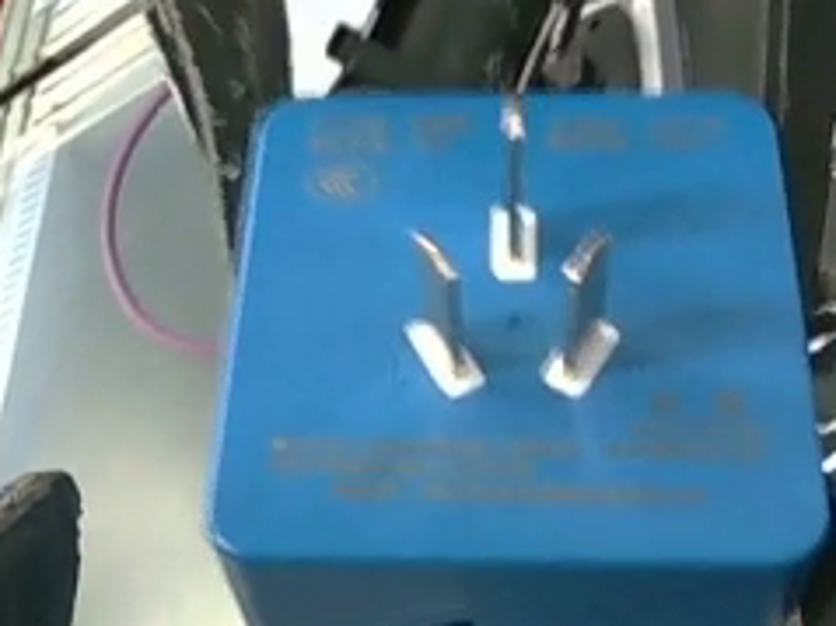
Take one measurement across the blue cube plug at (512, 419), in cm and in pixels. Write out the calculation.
Actual size ≈ 5.7 cm
Edges: (218, 419), (813, 419)
Apparent size = 813 − 218 = 595 px
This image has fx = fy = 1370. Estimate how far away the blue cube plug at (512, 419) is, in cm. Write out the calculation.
Distance = focal length × actual size / apparent size = 1370 × 5.7 / 595 = 13.1 cm
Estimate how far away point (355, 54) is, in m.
0.468
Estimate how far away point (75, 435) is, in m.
0.762
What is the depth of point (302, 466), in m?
0.130
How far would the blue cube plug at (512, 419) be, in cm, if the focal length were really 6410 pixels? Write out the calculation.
Distance = focal length × actual size / apparent size = 6410 × 5.7 / 595 = 61.4 cm
